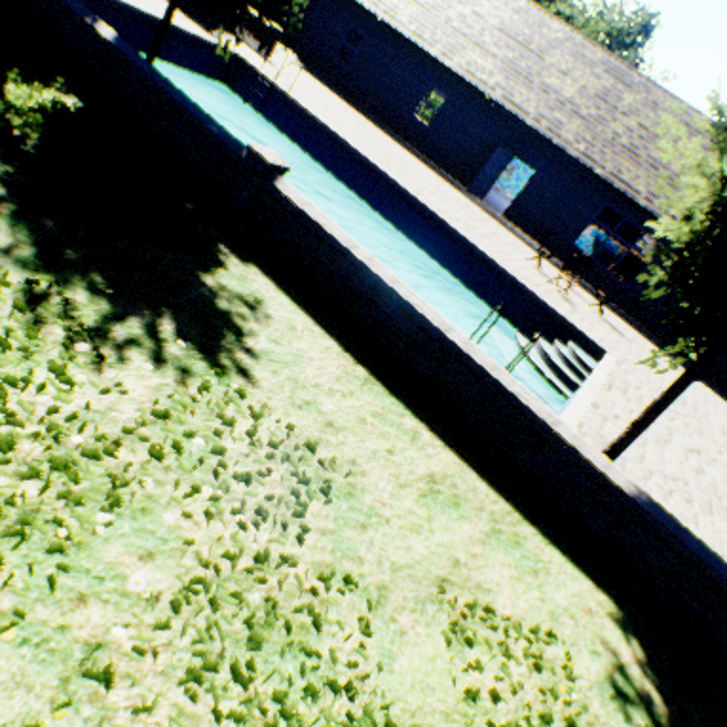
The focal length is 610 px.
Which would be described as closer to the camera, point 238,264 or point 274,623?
point 274,623

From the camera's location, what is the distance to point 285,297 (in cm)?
712

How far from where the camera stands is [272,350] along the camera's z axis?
5972 millimetres

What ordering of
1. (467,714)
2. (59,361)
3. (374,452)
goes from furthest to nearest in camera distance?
(374,452) → (59,361) → (467,714)

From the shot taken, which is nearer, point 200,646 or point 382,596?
point 200,646

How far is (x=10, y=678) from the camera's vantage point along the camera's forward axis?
2533 millimetres

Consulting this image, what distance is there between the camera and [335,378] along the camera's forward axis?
6260mm

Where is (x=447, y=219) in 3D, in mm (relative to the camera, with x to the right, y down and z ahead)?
(2395, -4178, 17682)

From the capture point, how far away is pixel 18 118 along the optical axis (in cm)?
670

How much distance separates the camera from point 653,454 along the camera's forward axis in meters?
10.9

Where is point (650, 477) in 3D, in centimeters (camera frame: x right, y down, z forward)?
(453, 181, 975)

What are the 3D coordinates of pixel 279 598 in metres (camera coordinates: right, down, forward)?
(-0.51, 1.43, 3.68)

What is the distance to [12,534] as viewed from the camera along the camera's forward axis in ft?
9.83

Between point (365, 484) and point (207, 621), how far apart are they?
2068 millimetres

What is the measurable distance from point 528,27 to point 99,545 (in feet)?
102

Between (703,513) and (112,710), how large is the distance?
9.77 meters

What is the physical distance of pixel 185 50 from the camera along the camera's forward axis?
1766cm

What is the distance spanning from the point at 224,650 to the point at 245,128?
1899cm

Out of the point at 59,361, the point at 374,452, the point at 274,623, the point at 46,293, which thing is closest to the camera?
the point at 274,623

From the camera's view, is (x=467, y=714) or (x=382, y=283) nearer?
(x=467, y=714)

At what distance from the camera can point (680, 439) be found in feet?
42.6

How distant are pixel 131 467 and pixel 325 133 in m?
16.4

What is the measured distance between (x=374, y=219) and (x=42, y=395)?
1509cm
